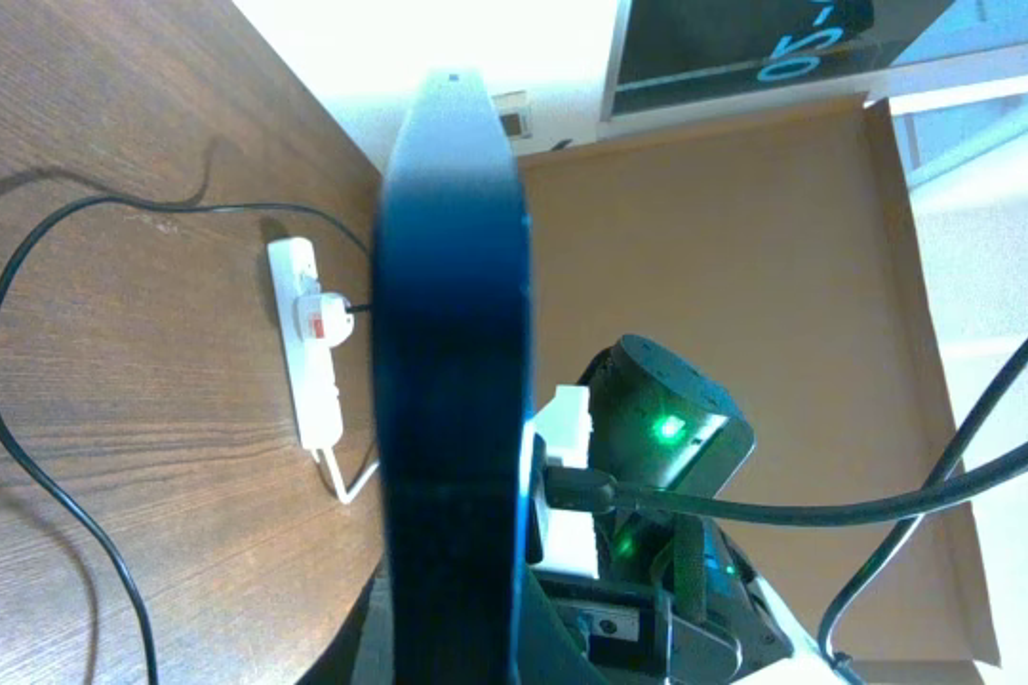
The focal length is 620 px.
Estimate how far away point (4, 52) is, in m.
0.313
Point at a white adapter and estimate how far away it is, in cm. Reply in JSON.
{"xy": [315, 316], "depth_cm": 57.1}
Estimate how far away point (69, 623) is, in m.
0.309
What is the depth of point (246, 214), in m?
0.553
